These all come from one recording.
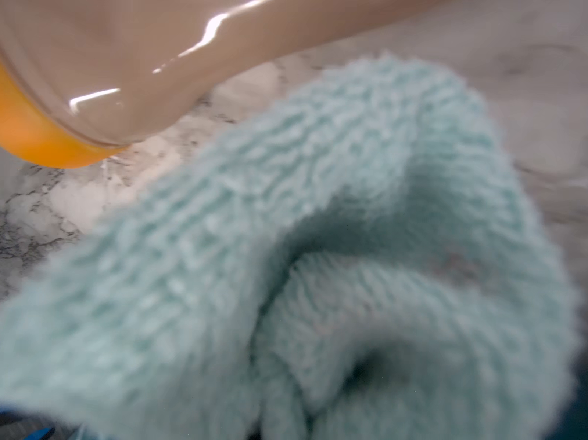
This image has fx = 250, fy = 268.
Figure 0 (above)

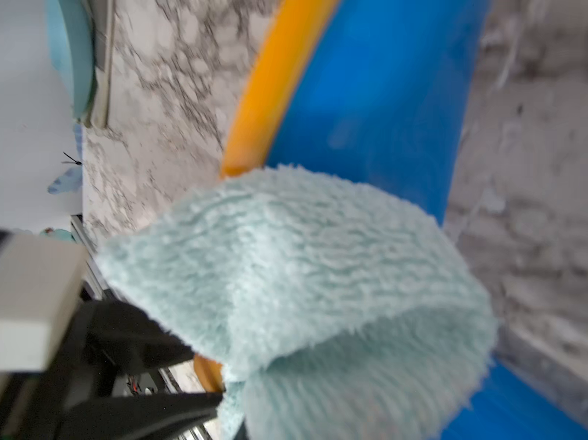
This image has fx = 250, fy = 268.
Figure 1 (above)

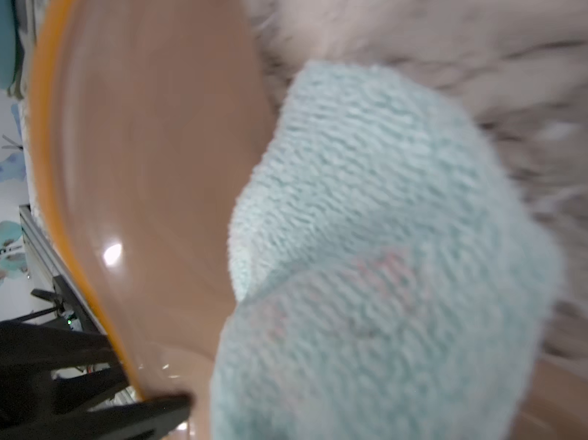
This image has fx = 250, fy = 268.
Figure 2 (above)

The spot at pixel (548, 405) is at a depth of 0.08 meters.
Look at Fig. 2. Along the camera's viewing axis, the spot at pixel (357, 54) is 0.09 meters out.
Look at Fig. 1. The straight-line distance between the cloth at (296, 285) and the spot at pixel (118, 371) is 0.16 meters.
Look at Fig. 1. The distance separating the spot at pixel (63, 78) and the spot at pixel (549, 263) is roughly 0.60 meters.
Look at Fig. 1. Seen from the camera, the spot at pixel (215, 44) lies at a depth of 0.19 meters.
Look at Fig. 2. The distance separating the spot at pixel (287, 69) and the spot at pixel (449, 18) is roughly 0.06 meters.
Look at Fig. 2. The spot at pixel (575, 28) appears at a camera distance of 0.07 meters.
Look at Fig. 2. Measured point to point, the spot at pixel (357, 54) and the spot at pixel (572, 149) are 0.07 meters apart.
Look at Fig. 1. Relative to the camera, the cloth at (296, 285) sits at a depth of 0.05 meters.
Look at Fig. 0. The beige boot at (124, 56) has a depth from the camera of 0.09 meters.
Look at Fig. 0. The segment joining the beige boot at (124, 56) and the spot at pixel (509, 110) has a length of 0.15 meters.
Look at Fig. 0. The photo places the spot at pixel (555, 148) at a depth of 0.10 meters.
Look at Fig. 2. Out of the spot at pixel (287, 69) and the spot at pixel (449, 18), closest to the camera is the spot at pixel (449, 18).
